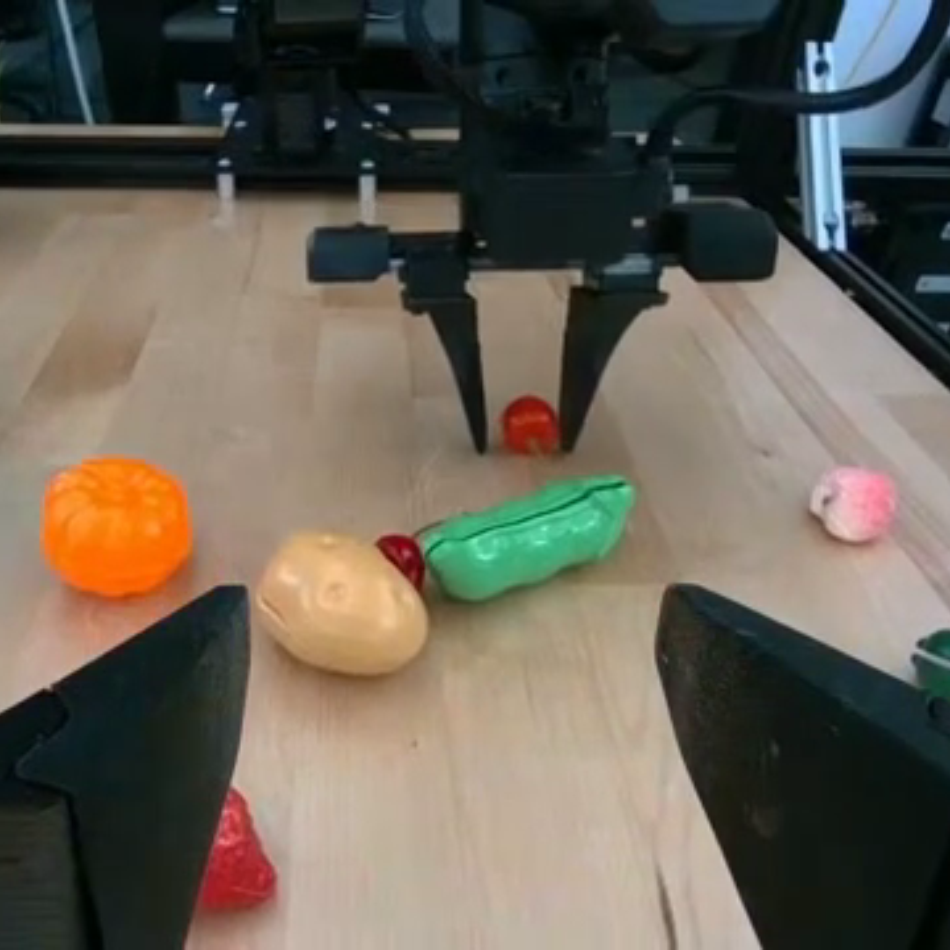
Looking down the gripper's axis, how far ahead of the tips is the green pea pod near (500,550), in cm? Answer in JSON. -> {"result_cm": 16.9}
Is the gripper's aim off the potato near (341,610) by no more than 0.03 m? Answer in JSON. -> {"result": false}
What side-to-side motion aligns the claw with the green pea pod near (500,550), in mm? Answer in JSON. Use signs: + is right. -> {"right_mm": 35}
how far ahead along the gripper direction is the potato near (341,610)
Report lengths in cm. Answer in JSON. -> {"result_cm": 13.6}
